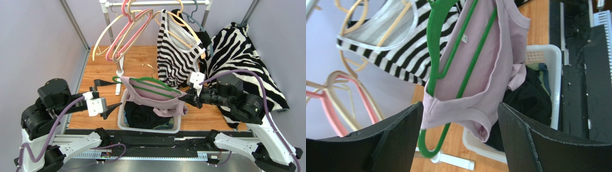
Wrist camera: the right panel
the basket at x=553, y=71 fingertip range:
0.40 m.
